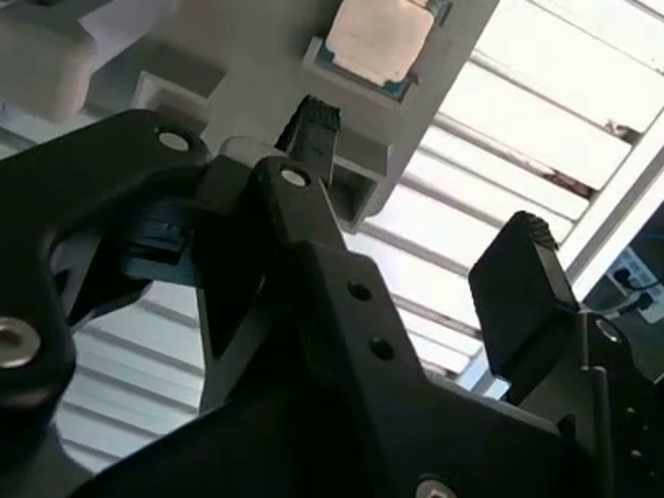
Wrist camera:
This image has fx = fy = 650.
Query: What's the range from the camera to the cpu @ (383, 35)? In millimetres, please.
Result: 305 millimetres
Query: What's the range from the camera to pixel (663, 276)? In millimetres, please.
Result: 1302 millimetres
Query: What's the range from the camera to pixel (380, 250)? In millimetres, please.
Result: 396 millimetres
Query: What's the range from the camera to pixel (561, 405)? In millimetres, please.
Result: 101 millimetres
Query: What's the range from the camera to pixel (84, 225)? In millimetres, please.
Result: 87 millimetres
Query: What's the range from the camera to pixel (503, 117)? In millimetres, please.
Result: 344 millimetres
